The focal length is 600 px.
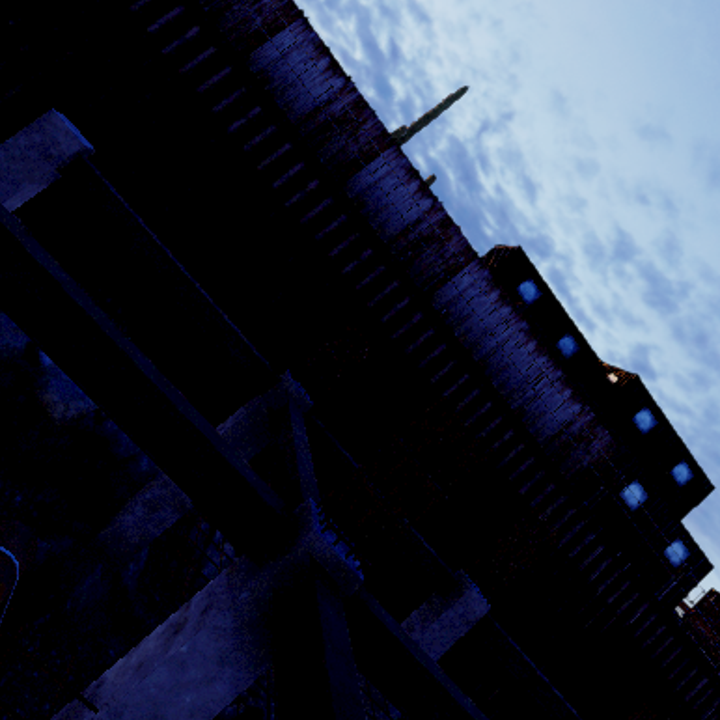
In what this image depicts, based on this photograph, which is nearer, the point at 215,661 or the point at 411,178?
the point at 215,661

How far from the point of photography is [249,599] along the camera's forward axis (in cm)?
479

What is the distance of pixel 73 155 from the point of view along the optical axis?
8581 mm

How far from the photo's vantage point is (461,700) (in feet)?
18.2

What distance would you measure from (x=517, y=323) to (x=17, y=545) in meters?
13.5

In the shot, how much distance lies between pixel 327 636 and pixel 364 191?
13763 mm

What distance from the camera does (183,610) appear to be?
17.3 ft

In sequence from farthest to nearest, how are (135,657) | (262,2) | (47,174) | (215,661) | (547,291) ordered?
(547,291) → (262,2) → (47,174) → (135,657) → (215,661)

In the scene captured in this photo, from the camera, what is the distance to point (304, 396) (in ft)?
31.8

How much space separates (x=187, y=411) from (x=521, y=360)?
47.8 feet

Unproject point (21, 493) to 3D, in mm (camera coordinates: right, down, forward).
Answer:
(-4927, 1894, 9661)

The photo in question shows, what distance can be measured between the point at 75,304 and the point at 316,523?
2.39 meters

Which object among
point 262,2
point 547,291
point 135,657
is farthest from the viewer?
point 547,291

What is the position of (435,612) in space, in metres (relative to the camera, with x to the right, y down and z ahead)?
(1.42, 4.42, 11.03)

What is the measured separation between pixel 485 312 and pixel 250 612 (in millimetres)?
13765

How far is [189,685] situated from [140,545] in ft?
17.5

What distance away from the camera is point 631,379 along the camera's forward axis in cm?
2137

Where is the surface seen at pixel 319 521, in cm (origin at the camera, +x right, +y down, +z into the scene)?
(-29, 126, 500)

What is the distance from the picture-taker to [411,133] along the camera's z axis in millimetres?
26997

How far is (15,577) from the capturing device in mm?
7839

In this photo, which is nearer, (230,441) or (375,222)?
(230,441)

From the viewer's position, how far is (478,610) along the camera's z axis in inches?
432

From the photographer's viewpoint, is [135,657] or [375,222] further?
[375,222]
